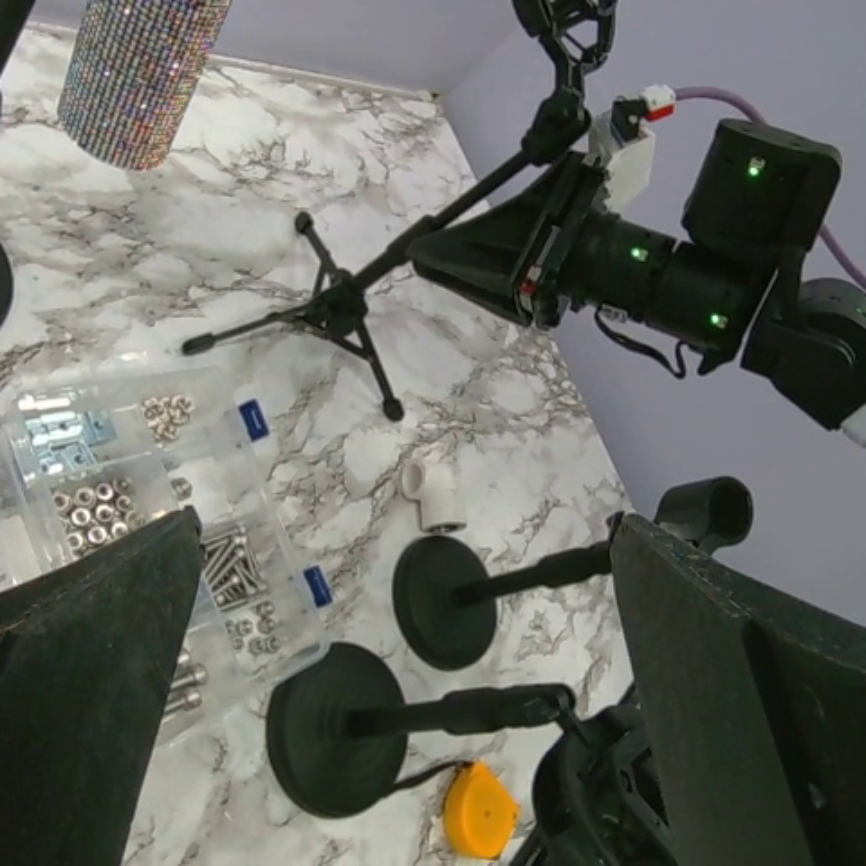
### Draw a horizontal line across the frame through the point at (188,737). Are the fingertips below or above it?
above

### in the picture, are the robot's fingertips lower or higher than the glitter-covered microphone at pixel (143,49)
lower

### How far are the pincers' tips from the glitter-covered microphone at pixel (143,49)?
about 18.4cm

